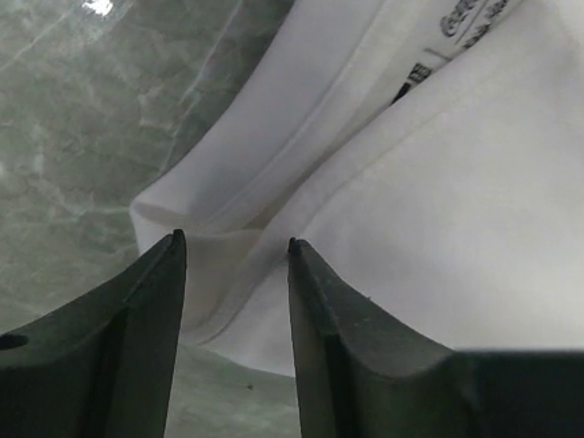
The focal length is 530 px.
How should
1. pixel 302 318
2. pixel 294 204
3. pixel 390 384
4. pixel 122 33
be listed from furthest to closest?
pixel 294 204 → pixel 122 33 → pixel 302 318 → pixel 390 384

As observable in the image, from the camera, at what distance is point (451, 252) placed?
17.3 centimetres

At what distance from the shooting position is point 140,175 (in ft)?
0.494

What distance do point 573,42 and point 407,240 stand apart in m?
0.071

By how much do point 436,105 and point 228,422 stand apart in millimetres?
153

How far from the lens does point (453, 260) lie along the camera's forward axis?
175 millimetres

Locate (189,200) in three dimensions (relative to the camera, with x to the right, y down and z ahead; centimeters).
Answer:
(-3.0, -0.6, 15.4)

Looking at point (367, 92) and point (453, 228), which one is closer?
point (367, 92)

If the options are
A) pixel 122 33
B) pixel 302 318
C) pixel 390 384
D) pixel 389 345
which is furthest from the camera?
pixel 122 33

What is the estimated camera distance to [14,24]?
122mm

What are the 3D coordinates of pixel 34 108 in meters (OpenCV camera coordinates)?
(-0.069, -0.029, 0.135)

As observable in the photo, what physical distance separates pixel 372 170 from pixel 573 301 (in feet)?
0.307

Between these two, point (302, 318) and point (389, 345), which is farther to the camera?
point (302, 318)

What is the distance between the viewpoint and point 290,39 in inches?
5.21

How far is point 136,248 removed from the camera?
0.165 meters

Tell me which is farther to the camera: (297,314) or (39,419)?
(297,314)

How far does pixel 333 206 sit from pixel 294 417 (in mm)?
110

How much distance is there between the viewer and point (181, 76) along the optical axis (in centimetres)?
13.6

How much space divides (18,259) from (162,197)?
52mm

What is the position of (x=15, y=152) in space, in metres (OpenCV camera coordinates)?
(-0.077, -0.018, 0.141)

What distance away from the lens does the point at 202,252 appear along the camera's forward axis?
0.160m

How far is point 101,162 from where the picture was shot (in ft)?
0.480

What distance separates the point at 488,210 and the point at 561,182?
0.90 inches
